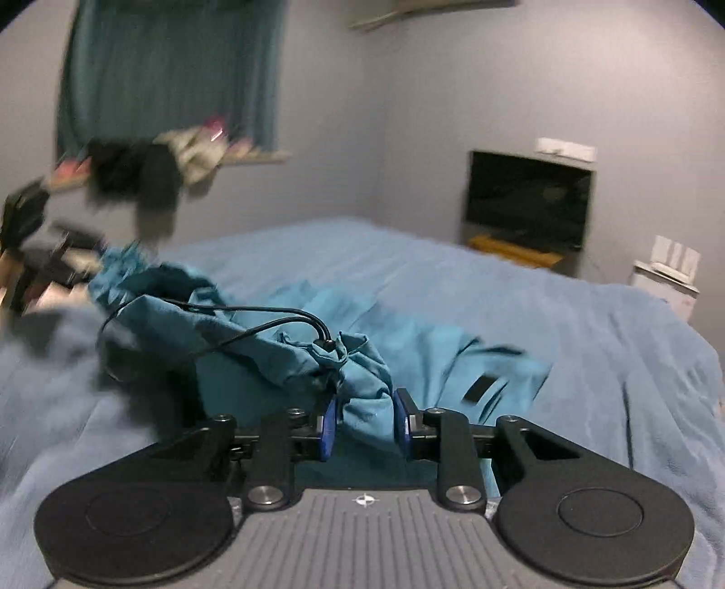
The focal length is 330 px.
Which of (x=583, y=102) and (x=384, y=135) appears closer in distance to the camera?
(x=583, y=102)

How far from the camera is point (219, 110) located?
1.810 metres

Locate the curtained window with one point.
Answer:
[170, 83]

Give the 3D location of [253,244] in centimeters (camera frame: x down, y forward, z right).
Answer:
(-21.5, 99.3, -33.3)

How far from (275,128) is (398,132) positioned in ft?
2.981

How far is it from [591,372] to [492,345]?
0.651ft

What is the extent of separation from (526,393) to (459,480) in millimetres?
438

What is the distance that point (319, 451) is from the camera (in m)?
0.092

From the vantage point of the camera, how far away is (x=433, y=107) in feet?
6.675

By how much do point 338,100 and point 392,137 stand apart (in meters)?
0.518

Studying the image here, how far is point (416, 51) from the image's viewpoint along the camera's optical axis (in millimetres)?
1955

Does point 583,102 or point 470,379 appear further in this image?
point 583,102

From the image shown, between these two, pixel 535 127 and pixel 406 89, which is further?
pixel 406 89

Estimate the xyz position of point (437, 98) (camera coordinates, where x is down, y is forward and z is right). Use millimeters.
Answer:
(-1514, 2001, 525)

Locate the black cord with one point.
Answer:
(278, 310)

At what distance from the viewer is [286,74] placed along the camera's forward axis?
189.2 centimetres

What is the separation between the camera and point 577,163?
5.007ft

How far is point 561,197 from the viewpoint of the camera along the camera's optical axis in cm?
156.8

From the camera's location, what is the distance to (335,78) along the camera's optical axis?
2.134 m
